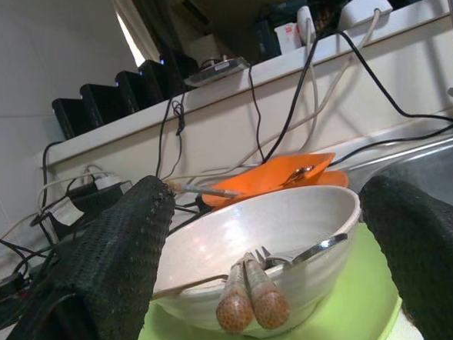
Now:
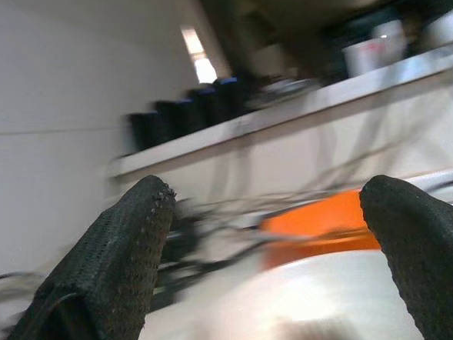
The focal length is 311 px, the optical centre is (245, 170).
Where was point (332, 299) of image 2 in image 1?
[261, 231]
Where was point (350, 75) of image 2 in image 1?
[274, 55]
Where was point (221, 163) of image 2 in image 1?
[160, 144]
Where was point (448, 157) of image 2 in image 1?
[359, 125]
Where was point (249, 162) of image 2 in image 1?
[187, 141]
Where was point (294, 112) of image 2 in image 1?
[227, 91]
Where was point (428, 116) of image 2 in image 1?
[341, 90]
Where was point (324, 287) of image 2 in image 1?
[254, 222]
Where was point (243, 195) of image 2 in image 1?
[184, 173]
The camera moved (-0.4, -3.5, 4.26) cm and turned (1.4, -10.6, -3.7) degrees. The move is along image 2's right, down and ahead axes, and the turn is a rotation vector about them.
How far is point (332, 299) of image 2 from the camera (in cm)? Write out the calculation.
In image 1: (261, 231)
Lens distortion: small
With the camera's turn undone = (261, 231) rotated by (-1.4, 10.6, 3.7) degrees = (316, 243)
Parallax in y = 243 - 299 = -56 px
Pixels from centre = 243 - 170 = 73 px
Depth = (focal length * move down - pixels from centre * move ahead) / parallax = (311 * (-3.5) - 73 * 4.26) / (-56) = (-1088.5 - 310.98) / (-56) = -1399.48 / (-56) = 25.0 cm
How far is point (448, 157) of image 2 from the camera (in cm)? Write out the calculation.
In image 1: (359, 125)
Lens distortion: small
With the camera's turn undone = (359, 125) rotated by (-1.4, 10.6, 3.7) degrees = (432, 139)
Parallax in y = 139 - 157 = -18 px
Pixels from centre = 139 - 170 = -31 px
Depth = (focal length * move down - pixels from centre * move ahead) / parallax = (311 * (-3.5) - (-31) * 4.26) / (-18) = (-1088.5 - (-132.06)) / (-18) = -956.44 / (-18) = 53.1 cm
